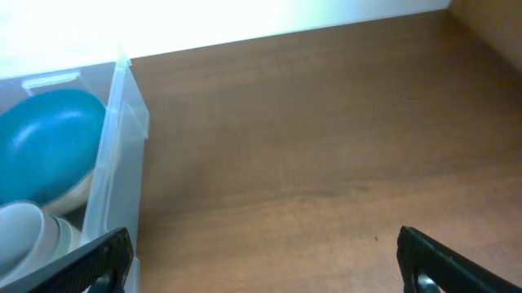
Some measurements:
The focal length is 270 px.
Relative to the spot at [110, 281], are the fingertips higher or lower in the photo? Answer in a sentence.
The fingertips are higher in the photo.
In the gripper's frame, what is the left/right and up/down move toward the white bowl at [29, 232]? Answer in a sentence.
The sideways and vertical offset from the gripper's axis to the white bowl at [29, 232] is 23.1 cm left and 11.7 cm down.
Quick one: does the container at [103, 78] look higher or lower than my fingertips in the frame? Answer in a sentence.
The container at [103, 78] is higher in the frame.
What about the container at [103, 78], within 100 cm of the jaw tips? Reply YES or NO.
YES
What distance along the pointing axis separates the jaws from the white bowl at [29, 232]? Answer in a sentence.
Projected onto the approach axis, the distance from the fingertips to the white bowl at [29, 232] comes to 13.0 cm.
